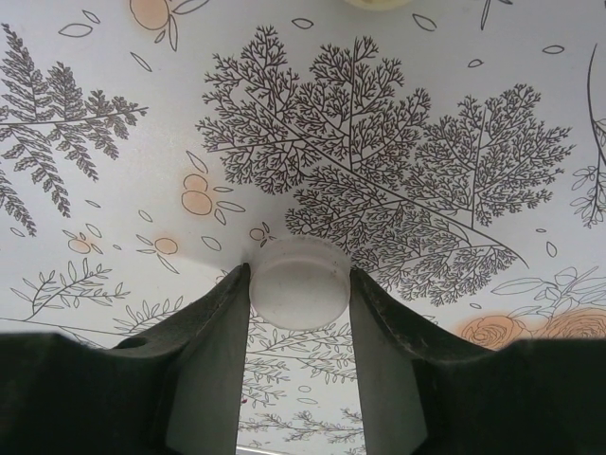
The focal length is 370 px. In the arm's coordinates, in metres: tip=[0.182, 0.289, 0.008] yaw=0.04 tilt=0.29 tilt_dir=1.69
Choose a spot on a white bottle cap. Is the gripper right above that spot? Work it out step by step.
White bottle cap: pixel (301, 296)
Going straight down, the gripper lands at: (300, 273)
Gap right in the picture ≈ 0.000 m
Gap up in the picture ≈ 0.000 m
Picture right, in the arm's axes = (cos(yaw), sin(yaw)) = (cos(0.04), sin(0.04)) = (0.999, 0.040)
Picture up, in the arm's axes = (-sin(yaw), cos(yaw)) = (-0.040, 0.999)
Move = gap right × picture right + gap up × picture up = 0.000 × (0.999, 0.040) + 0.000 × (-0.040, 0.999) = (0.000, 0.000) m
Target = tip + move = (0.182, 0.289) + (0.000, 0.000) = (0.182, 0.289) m
Length of the move = √(0.000² + 0.000²) = 0.000 m
Lined up (within 0.02 m)? 0.000 < 0.02, so yes
